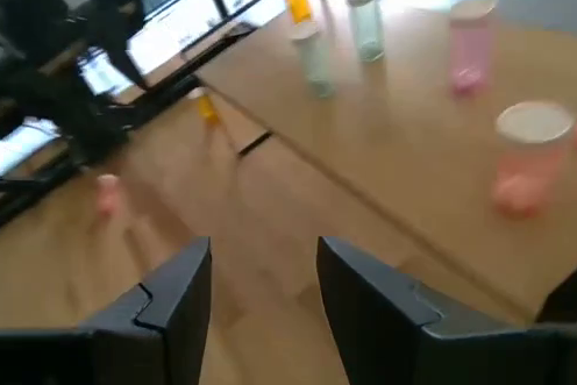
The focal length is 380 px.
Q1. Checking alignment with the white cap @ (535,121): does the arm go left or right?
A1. right

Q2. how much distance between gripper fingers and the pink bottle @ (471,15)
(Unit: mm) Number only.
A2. 223

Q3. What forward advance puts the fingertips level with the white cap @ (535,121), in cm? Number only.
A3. 7.8

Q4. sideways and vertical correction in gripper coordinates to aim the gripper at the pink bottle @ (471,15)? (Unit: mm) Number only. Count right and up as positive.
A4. (137, 73)

